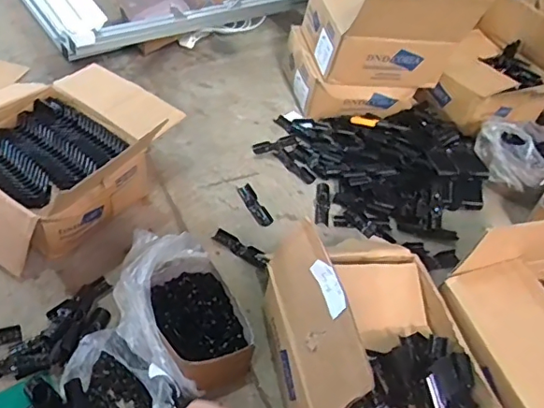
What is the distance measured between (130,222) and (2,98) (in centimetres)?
40.6

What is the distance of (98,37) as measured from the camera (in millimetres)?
1296

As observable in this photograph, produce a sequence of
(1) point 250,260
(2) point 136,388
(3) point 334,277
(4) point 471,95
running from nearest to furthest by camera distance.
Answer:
(3) point 334,277 → (2) point 136,388 → (1) point 250,260 → (4) point 471,95

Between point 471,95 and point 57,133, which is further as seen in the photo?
point 471,95

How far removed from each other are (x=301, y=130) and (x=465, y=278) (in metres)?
0.609

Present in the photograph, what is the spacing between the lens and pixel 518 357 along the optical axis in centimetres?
86.7

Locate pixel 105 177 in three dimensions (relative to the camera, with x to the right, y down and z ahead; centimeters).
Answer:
(-32.1, -5.1, 97.9)

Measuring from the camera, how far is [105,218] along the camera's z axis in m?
1.054

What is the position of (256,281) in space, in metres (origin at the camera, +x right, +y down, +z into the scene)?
(-0.034, 0.156, 1.055)

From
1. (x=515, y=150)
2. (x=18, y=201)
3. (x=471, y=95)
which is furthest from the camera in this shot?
(x=471, y=95)

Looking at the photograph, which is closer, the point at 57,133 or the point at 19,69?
the point at 57,133

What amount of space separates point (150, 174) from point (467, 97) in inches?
33.45

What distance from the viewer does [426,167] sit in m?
1.295

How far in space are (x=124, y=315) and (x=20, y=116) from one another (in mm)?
571

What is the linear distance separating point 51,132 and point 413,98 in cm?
94.4

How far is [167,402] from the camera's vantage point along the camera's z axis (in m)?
0.798

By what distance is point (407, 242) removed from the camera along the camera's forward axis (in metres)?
1.171

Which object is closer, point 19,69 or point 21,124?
point 21,124

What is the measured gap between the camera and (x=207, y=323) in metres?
0.915

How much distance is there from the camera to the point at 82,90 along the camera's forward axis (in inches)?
45.94

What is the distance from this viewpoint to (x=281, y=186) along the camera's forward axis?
1234mm

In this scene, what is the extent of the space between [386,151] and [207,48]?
0.644 metres

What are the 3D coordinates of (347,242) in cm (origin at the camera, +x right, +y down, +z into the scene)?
(15.5, 8.3, 113.2)
